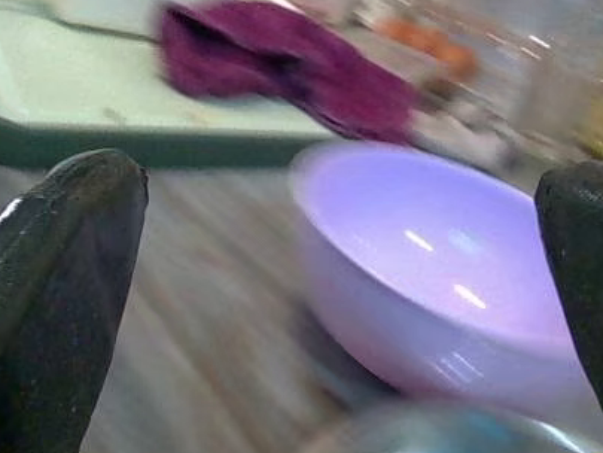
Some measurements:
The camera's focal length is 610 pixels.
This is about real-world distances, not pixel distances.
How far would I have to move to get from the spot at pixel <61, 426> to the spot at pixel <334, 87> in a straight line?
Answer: Best guess: 40.7 cm.
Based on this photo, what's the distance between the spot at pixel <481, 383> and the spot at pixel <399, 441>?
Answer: ~3.1 cm
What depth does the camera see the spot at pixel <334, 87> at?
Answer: 45.5 cm, roughly.
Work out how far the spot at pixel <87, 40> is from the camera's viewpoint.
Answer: Roughly 45.0 cm.
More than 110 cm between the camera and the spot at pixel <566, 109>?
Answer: No
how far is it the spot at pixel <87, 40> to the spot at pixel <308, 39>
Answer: My estimate is 17.0 cm.
